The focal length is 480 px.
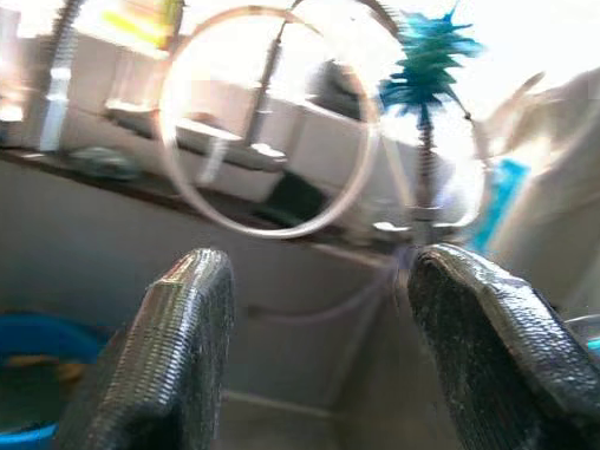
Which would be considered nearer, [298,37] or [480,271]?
[480,271]

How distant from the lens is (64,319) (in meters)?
0.512

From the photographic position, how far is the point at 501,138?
510mm

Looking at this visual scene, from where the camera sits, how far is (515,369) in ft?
0.203

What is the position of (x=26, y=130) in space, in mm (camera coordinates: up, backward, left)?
(57, -278, 166)

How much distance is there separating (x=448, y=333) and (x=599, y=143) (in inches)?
16.50

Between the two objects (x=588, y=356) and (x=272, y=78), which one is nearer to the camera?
(x=588, y=356)

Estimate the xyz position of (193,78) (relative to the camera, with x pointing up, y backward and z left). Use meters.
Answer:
(0.156, -0.497, 0.114)

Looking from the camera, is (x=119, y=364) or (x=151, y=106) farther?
(x=151, y=106)

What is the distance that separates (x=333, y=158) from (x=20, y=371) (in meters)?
0.405

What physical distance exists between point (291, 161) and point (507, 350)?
0.497 m

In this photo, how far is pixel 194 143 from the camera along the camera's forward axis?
473 mm

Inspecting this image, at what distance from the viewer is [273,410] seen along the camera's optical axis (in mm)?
575

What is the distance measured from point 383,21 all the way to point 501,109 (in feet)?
0.608

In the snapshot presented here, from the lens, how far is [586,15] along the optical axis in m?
0.526

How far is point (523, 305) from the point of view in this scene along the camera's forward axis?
0.069 m

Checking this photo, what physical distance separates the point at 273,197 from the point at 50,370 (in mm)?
303

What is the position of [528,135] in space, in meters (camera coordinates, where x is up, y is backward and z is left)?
(0.090, -0.475, -0.230)

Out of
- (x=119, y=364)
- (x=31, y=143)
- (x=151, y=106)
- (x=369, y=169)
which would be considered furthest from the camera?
(x=369, y=169)

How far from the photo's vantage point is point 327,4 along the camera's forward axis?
0.449 m

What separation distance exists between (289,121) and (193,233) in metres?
0.160

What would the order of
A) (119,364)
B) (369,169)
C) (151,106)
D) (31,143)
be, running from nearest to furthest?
(119,364)
(31,143)
(151,106)
(369,169)

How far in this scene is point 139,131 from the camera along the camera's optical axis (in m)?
0.467
